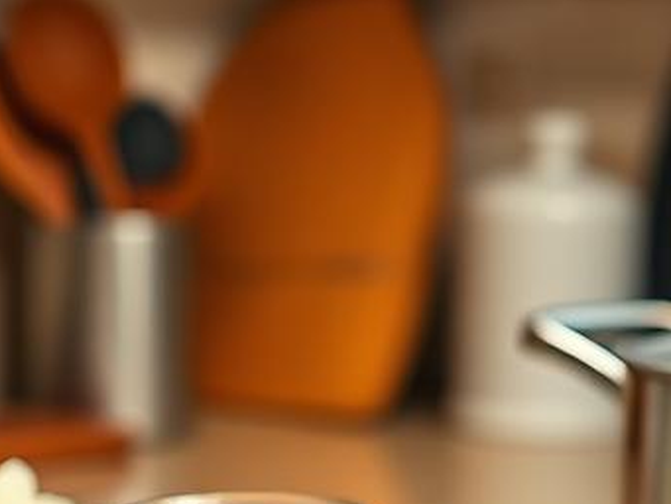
What's the z-distance of the white ceramic canister at (x=528, y=272) from the camera? Give it in m. Round it. The distance between the lens and the white ceramic canister at (x=528, y=272) is 1.8 metres.
